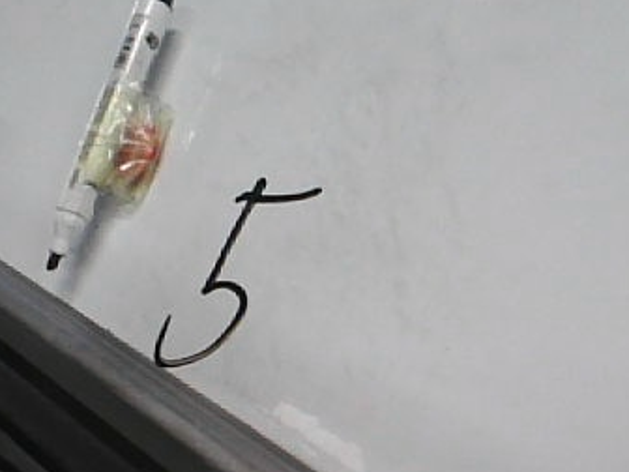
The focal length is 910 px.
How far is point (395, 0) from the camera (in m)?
0.34
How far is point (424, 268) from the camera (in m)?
0.30
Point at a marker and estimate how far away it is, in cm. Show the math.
Position in the image: (122, 103)
Edge pixels: (91, 122), (160, 149)
Apparent span = sqrt((160 - 91)**2 + (149 - 122)**2) = 74 px
True span ~ 3.1 cm
Depth = focal length * true span / apparent span = 910 * 3.1 / 74 = 38.1 cm
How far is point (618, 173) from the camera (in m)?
0.27
